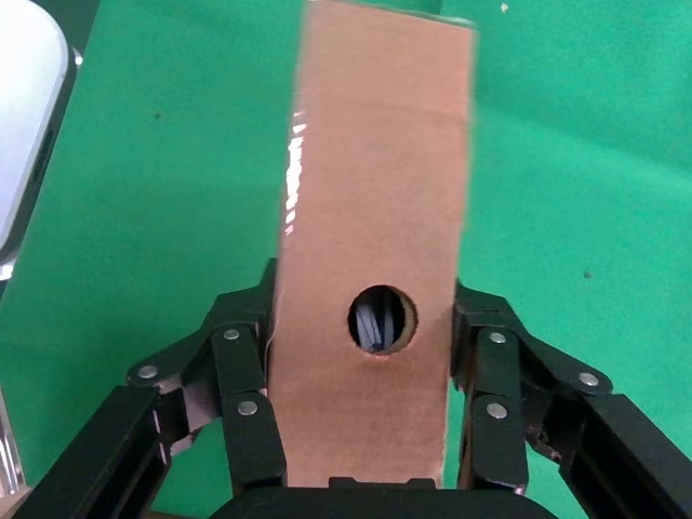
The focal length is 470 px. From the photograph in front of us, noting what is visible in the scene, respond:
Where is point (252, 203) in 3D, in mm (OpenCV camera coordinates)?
(-76, -45, 381)

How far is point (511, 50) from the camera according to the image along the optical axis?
0.436 metres

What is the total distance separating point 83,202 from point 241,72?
16.6cm

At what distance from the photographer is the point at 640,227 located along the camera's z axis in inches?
17.08

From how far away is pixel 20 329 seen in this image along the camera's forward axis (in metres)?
0.351

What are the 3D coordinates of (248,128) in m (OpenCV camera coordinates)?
(-0.081, -0.108, 0.387)

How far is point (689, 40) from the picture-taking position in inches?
17.99

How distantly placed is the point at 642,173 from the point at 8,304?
21.71 inches

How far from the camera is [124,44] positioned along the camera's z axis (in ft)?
1.250

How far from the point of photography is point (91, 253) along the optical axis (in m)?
0.364

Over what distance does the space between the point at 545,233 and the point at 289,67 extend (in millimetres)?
266

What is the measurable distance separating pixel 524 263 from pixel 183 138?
12.20 inches

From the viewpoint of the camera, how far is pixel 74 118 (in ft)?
1.217

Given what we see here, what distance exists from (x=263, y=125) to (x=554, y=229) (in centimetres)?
27.0

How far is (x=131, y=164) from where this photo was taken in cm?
37.3

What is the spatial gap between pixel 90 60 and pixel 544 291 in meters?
0.430

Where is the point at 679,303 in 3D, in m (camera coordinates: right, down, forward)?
(0.301, 0.040, 0.432)

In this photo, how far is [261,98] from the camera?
390mm
